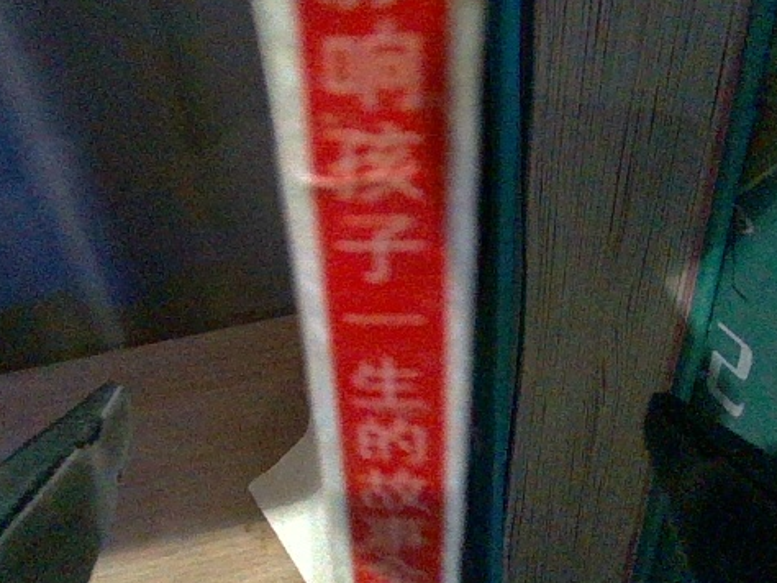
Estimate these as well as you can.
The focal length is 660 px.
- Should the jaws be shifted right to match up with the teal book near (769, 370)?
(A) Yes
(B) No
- (A) Yes
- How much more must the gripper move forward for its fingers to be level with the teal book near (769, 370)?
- 1.0 cm.
